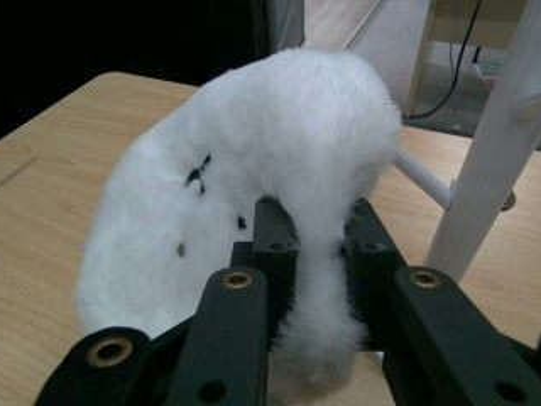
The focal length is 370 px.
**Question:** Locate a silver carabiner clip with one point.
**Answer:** no silver carabiner clip visible

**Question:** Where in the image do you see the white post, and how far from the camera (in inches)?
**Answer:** (499,142), 5.0 inches

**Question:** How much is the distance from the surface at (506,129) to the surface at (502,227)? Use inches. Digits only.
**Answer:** 9.2

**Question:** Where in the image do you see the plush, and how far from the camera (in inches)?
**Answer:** (261,188), 4.2 inches

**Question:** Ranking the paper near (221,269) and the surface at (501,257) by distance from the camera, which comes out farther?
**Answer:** paper not visible

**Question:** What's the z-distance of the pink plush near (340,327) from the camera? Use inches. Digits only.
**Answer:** pink plush not visible

